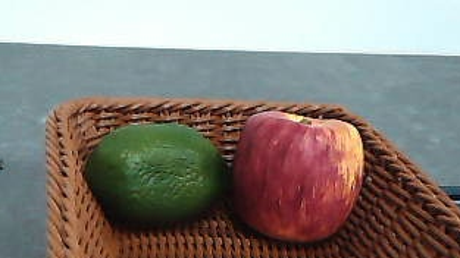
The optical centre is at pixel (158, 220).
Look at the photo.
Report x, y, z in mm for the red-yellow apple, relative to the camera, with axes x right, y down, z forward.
73, -24, 344
